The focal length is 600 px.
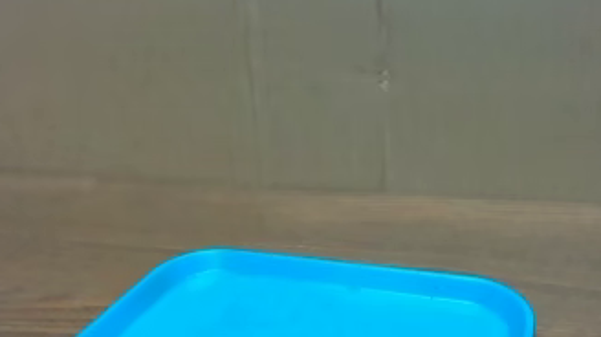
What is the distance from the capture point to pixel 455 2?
0.552 m

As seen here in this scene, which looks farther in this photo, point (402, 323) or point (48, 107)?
point (48, 107)

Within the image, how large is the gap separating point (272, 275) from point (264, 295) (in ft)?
0.091

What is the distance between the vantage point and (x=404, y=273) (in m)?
0.447

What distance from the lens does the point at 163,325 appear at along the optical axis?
0.442 metres

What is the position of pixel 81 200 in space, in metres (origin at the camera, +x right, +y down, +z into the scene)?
(-0.256, 0.039, 0.707)

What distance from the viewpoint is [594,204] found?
56.3cm

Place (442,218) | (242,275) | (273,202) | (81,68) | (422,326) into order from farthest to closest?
1. (81,68)
2. (273,202)
3. (442,218)
4. (242,275)
5. (422,326)

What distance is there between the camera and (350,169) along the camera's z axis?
0.648m

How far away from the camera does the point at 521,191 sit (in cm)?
58.6

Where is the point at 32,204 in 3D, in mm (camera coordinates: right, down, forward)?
(-314, 43, 708)

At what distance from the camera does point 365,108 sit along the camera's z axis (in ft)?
2.027

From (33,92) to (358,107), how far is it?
16.80 inches

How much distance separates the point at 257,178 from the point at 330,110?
126 millimetres

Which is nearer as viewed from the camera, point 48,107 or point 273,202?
point 273,202

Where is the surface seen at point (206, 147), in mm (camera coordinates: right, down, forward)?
(-110, -23, 706)

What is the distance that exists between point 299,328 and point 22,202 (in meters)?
0.449

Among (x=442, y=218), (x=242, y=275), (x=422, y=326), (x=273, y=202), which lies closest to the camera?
(x=422, y=326)

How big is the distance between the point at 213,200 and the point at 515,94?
1.104 ft

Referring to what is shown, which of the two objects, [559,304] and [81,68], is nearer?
[559,304]

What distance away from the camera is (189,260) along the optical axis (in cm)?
50.4

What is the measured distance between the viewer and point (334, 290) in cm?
46.2

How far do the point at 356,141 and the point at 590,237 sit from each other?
0.817 ft
